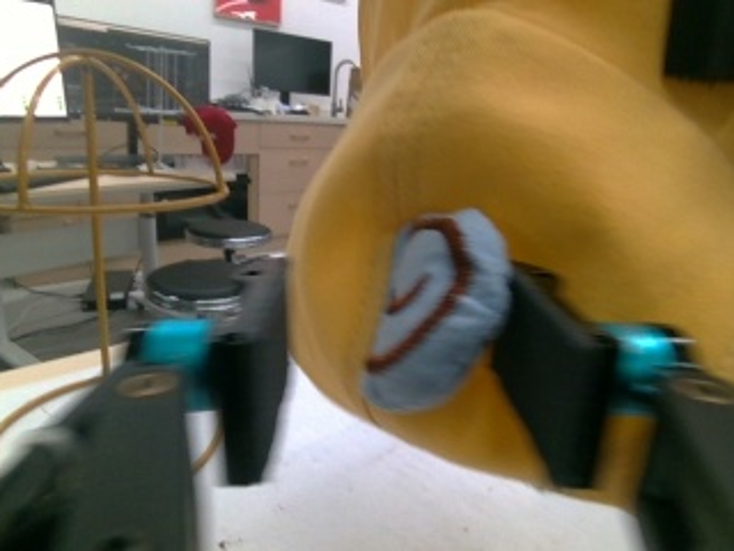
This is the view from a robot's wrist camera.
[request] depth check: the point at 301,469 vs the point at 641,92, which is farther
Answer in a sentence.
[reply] Comparing the point at 301,469 with the point at 641,92, the object at greater depth is the point at 301,469.
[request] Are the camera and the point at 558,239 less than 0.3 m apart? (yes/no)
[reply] Yes.
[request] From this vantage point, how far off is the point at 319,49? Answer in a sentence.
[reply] In this image, the depth of the point at 319,49 is roughly 3.520 m.
